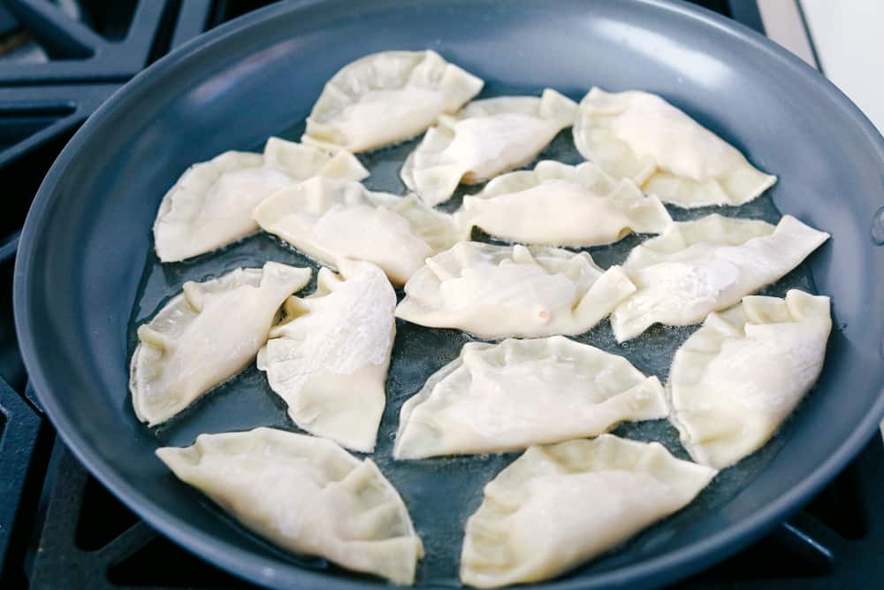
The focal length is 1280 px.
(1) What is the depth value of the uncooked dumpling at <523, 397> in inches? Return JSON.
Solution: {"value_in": 16.5}
